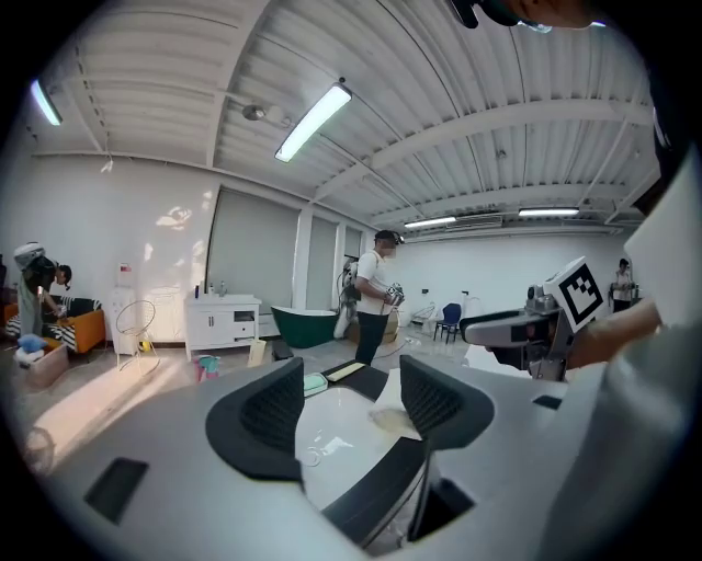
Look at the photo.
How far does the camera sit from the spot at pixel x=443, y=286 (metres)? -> 4.123
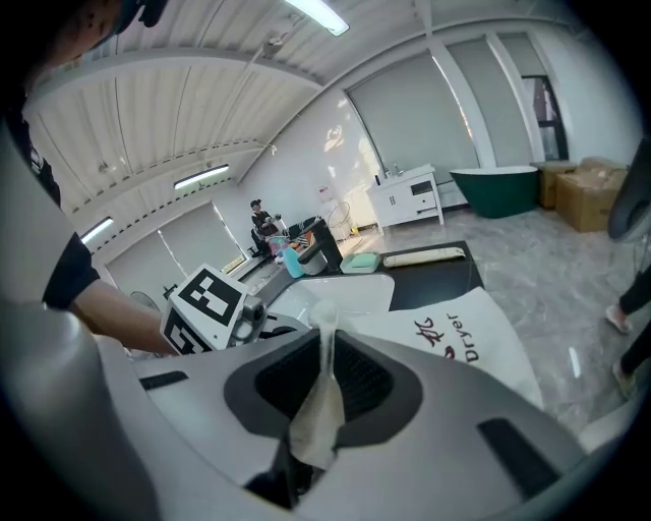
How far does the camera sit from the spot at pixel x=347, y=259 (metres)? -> 0.508
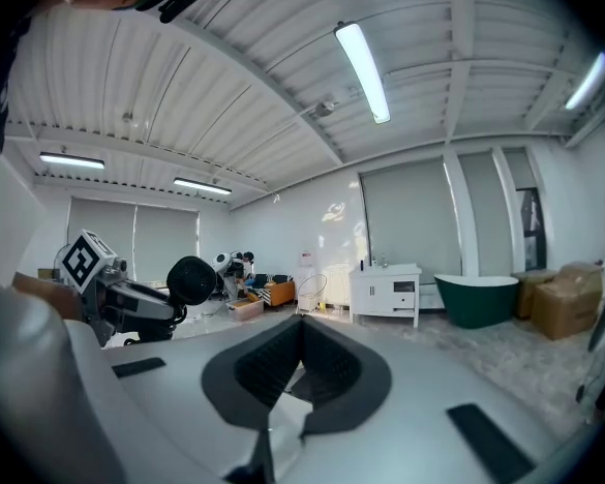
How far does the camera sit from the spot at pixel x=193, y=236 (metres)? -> 3.930
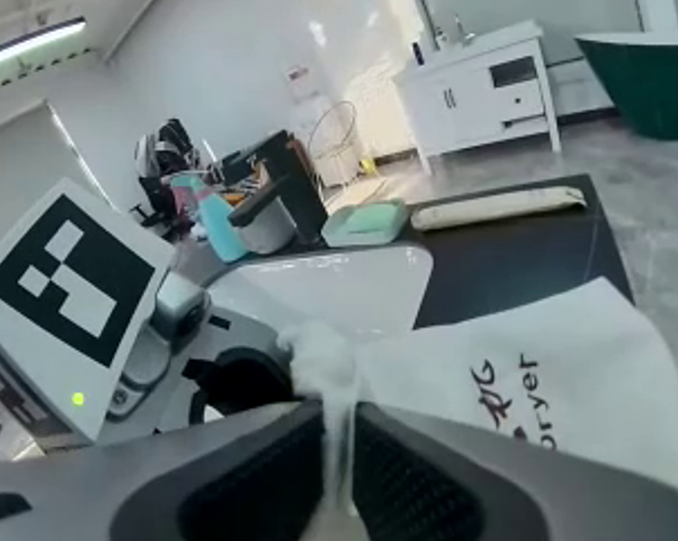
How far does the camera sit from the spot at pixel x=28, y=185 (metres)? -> 3.209
